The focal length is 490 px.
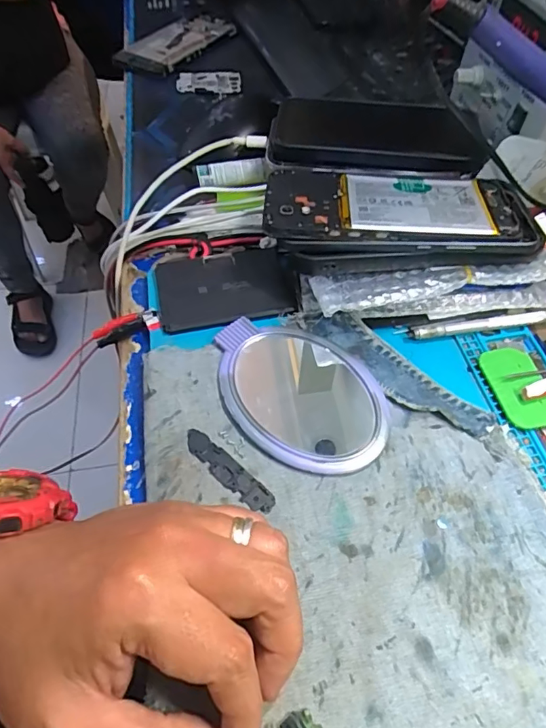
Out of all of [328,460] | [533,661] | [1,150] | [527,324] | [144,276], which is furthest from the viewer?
[1,150]

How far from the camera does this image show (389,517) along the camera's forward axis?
24.9cm

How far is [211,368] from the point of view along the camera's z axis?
306 mm

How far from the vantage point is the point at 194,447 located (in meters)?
0.274

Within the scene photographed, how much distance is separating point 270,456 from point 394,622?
101 mm

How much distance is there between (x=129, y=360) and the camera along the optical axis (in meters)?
0.326

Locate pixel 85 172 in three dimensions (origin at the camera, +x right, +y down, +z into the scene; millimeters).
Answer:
(-464, -482, 1282)

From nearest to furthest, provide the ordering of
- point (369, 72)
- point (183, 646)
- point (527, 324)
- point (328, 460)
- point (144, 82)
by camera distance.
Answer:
point (183, 646) < point (328, 460) < point (527, 324) < point (369, 72) < point (144, 82)

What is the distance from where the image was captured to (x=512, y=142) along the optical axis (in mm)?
326

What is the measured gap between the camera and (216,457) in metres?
0.270

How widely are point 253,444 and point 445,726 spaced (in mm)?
154

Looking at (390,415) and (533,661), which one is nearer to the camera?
(533,661)

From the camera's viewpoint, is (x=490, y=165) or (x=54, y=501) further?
(x=490, y=165)

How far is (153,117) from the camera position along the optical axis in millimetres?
506

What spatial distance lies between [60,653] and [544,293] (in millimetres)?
338

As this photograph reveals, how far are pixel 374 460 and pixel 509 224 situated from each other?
17.9 cm

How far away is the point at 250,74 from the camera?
58.4cm

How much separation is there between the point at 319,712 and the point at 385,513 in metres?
0.091

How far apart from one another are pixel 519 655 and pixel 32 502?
22.7 cm

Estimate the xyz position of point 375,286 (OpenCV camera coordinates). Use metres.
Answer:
(0.066, -0.049, 0.304)

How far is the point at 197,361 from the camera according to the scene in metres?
0.309

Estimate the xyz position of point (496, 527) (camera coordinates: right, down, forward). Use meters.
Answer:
(0.116, 0.084, 0.243)

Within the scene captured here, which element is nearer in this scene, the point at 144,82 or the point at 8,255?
the point at 144,82
